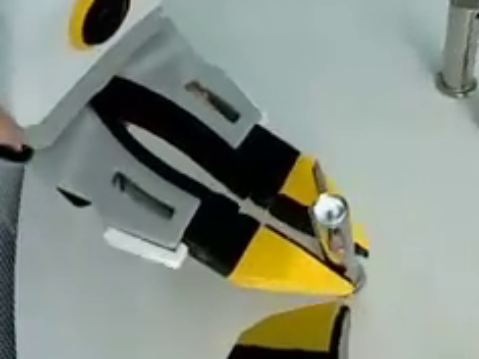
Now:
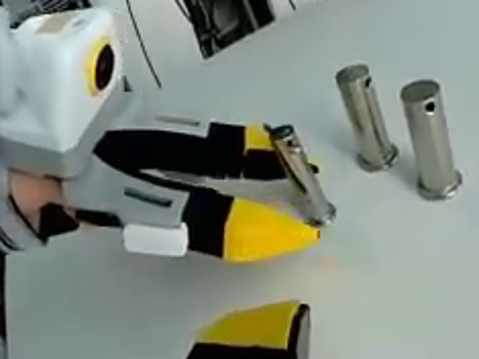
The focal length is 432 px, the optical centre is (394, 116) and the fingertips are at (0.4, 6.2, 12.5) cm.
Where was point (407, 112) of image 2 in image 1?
out of view
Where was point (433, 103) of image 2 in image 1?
out of view
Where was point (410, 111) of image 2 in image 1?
out of view
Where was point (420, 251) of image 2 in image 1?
[466, 191]
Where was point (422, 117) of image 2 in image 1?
out of view
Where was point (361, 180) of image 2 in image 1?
[433, 100]
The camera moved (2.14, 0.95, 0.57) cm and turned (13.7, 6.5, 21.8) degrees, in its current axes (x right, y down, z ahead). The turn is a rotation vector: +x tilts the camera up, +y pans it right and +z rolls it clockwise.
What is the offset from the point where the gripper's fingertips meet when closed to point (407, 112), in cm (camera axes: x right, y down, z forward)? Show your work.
In image 1: out of view, so can't triangulate
Depth by eye ~ 20.9 cm
Right of the camera = (x - centre x) * depth / focal length = (407 - 394) * 20.9 / 432 = 0.6 cm
Down from the camera = (y - centre y) * depth / focal length = (112 - 116) * 20.9 / 432 = -0.2 cm
From the fingertips = (right, down, depth) - fingertips = (0.6, -0.2, 20.9) - (0.4, 6.2, 12.5) = (0.2, -6.4, 8.4) cm
Is that point where the fingertips would close? no
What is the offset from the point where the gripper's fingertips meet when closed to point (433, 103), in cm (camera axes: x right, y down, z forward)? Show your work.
In image 1: out of view, so can't triangulate
Depth by eye ~ 20.3 cm
Right of the camera = (x - centre x) * depth / focal length = (433 - 394) * 20.3 / 432 = 1.8 cm
Down from the camera = (y - centre y) * depth / focal length = (103 - 116) * 20.3 / 432 = -0.6 cm
From the fingertips = (right, down, depth) - fingertips = (1.8, -0.6, 20.3) - (0.4, 6.2, 12.5) = (1.4, -6.8, 7.8) cm
Is that point where the fingertips would close? no
